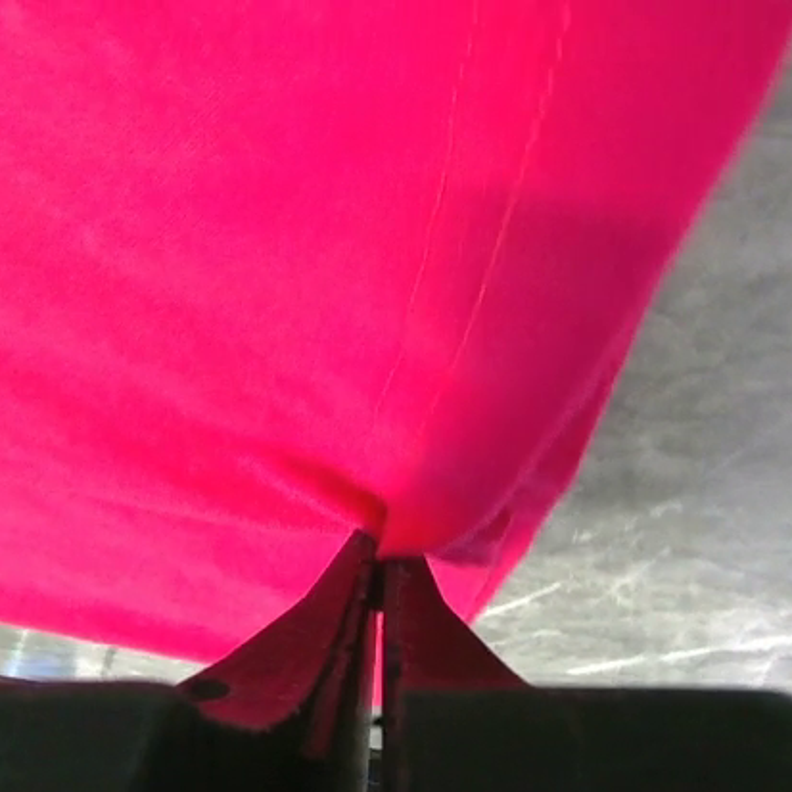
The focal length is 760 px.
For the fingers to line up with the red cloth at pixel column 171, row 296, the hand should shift 0.03 meters left.
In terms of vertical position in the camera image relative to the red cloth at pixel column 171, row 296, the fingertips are further down.
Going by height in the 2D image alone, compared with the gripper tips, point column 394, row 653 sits lower.
